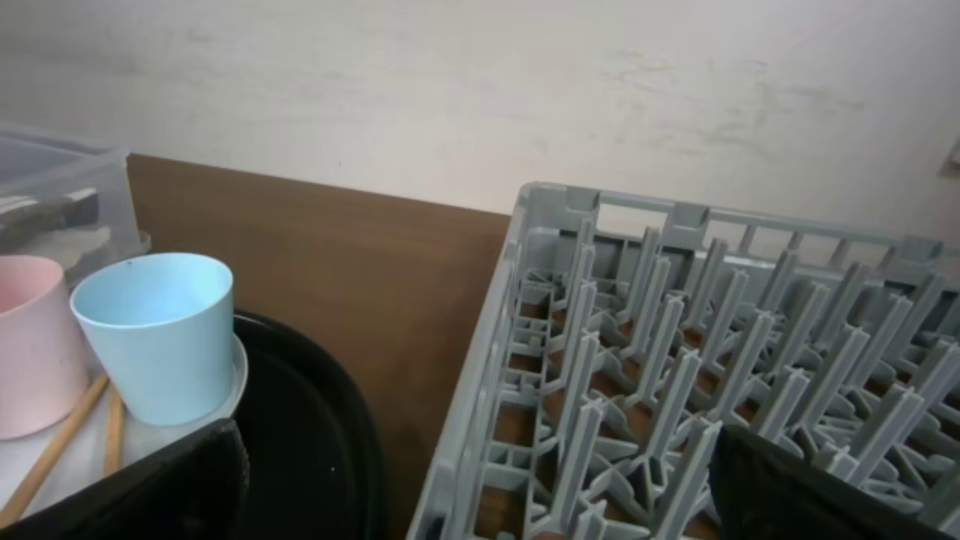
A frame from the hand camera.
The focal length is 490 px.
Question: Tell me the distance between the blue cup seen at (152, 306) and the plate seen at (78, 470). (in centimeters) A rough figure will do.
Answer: Estimated: 9 cm.

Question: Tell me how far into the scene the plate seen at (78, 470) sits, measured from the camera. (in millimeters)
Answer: Somewhere near 264 mm.

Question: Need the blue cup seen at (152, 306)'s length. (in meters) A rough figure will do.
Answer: I make the blue cup seen at (152, 306) about 0.10 m.

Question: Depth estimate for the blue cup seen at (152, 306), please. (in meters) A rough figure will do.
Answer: 0.30 m from the camera.

